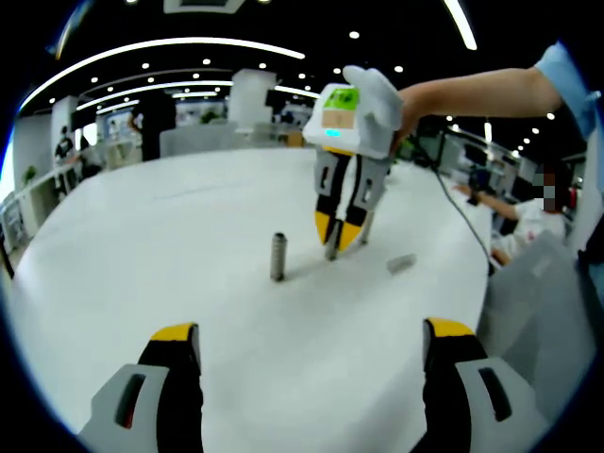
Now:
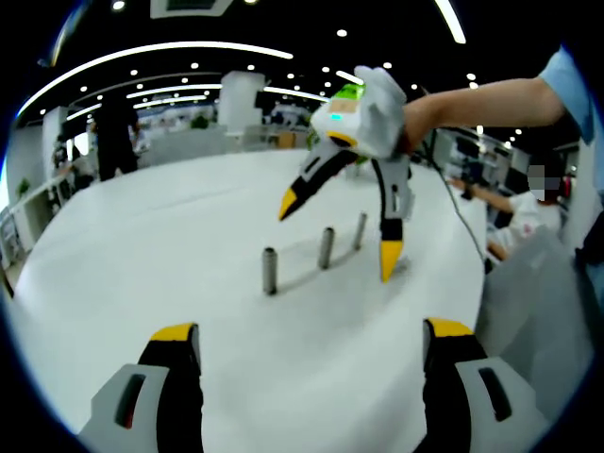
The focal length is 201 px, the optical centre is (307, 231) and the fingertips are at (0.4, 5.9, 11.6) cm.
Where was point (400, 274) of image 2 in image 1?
[405, 271]
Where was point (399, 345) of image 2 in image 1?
[400, 342]
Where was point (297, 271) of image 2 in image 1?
[305, 260]
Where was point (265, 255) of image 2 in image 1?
[275, 240]
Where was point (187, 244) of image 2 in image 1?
[194, 233]
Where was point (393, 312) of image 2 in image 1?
[396, 308]
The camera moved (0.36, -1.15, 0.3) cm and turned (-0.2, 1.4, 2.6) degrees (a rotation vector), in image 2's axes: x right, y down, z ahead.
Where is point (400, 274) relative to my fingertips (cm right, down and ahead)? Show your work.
In image 1: (405, 271)
Lens distortion: small
Corrected for the turn = (405, 271) rotated by (0.2, -1.4, -2.6) degrees = (401, 265)
Shift in y = 265 − 274 = -9 px, too small to triangulate
Depth ≈ 26.3 cm
Right of the camera ≈ 13.3 cm
Down from the camera ≈ 6.2 cm
Offset = (right, down, depth) − fingertips = (13.3, 6.2, 26.3) − (0.4, 5.9, 11.6) = (12.9, 0.3, 14.7) cm
Between the fingers? no
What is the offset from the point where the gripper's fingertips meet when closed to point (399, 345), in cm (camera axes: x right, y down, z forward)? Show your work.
In image 1: (400, 342)
Lens distortion: too large to triangulate
Depth ≈ 16.3 cm
Right of the camera ≈ 9.3 cm
Down from the camera ≈ 11.6 cm
Offset = (right, down, depth) − fingertips = (9.3, 11.6, 16.3) − (0.4, 5.9, 11.6) = (8.9, 5.7, 4.7) cm
Between the fingers? no
